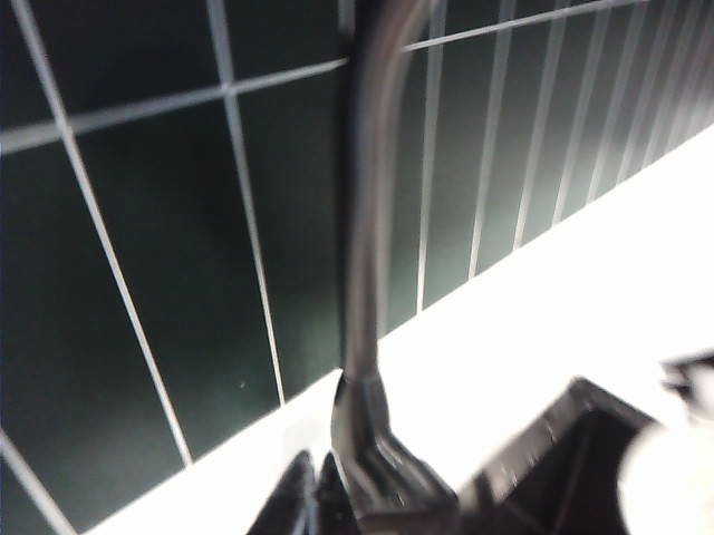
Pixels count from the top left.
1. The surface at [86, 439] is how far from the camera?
Around 28.4 centimetres.
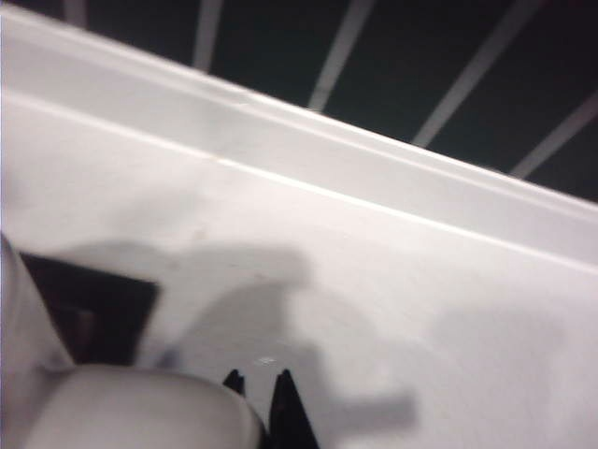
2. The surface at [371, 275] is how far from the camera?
Around 29.3 centimetres.
